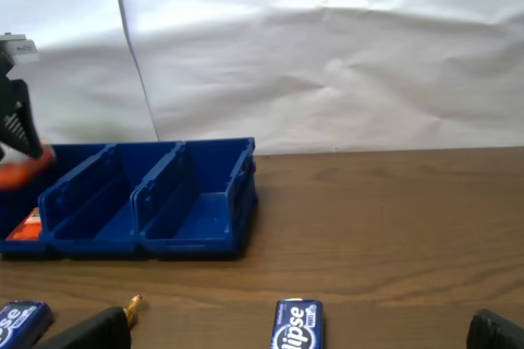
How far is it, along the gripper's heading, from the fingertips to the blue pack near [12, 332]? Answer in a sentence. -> Projected onto the approach axis, the distance from the fingertips to the blue pack near [12, 332] comes to 12.2 centimetres.
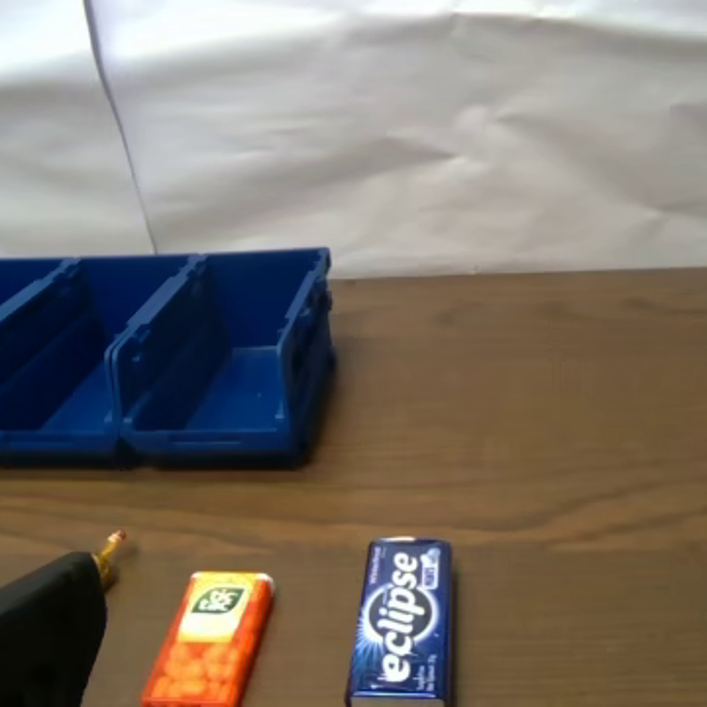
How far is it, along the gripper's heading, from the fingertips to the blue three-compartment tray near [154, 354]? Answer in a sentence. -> Projected onto the approach axis, the distance from the fingertips to the blue three-compartment tray near [154, 354] comes to 26.6 centimetres.
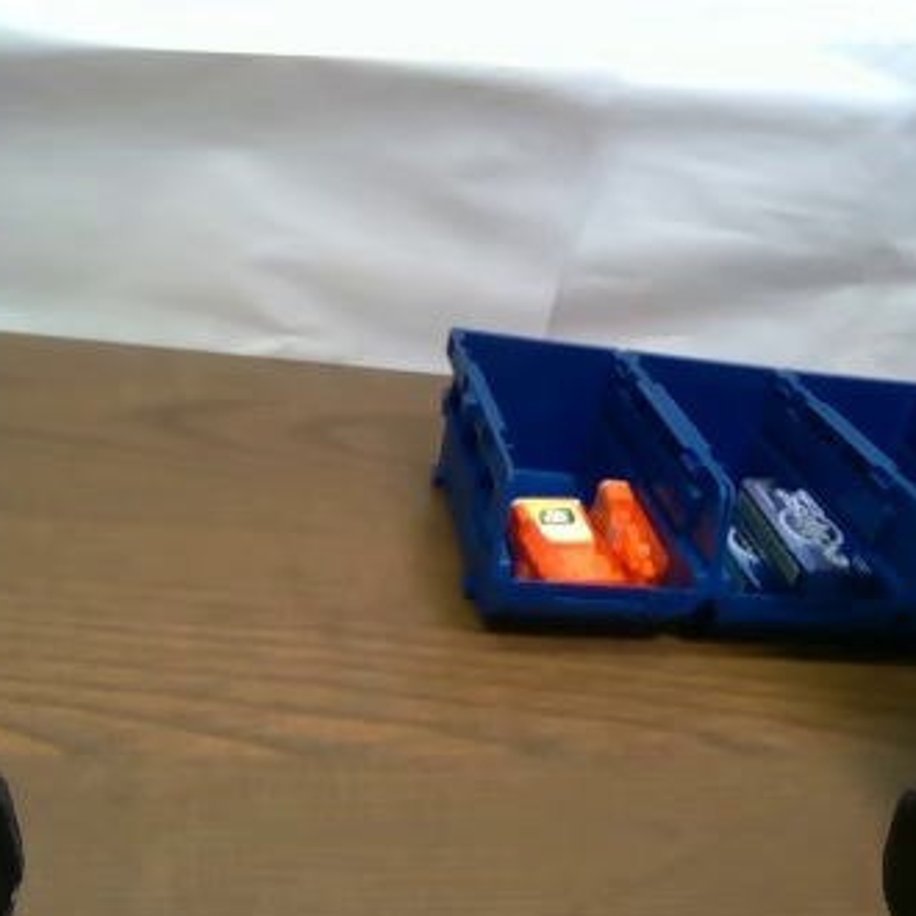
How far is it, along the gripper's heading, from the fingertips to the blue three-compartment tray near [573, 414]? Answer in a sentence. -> Projected onto the approach axis, the distance from the fingertips to the blue three-compartment tray near [573, 414] comes to 41.5 centimetres.
